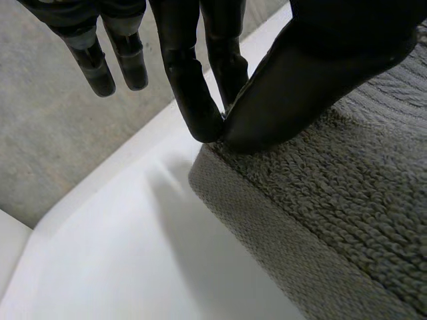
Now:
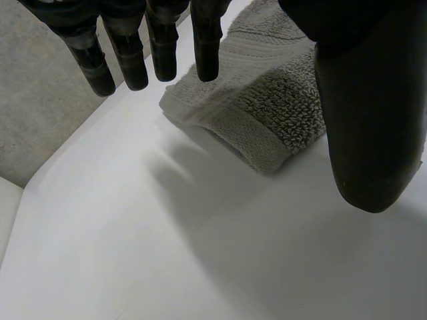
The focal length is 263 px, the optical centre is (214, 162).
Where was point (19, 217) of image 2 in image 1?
[14, 284]
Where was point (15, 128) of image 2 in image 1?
[32, 152]
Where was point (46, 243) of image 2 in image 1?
out of view
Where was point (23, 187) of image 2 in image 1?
[32, 227]
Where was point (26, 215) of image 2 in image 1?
[21, 289]
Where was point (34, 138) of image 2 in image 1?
[54, 166]
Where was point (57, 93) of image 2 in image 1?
[89, 111]
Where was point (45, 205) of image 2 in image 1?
[48, 282]
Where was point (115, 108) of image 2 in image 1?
[162, 138]
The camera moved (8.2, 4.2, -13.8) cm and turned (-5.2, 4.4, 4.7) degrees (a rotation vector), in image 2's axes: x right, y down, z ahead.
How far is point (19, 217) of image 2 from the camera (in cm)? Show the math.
Match in image 1: (14, 284)
Lens distortion: small
Without the rotation = (14, 284) rotated by (5.2, -4.4, -4.7) degrees = (0, 279)
Disparity in y = 279 - 217 = 62 px
Pixels from centre = 279 - 162 = 117 px
Depth = (focal length * move down - pixels from centre * move ahead) / disparity = (263 * 4.2 - 117 * (-13.8)) / 62 = (1104.6 - (-1614.6)) / 62 = 2719.2 / 62 = 43.9 cm
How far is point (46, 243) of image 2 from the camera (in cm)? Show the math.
Match in image 1: out of view, so can't triangulate
Estimated depth ≈ 29.8 cm
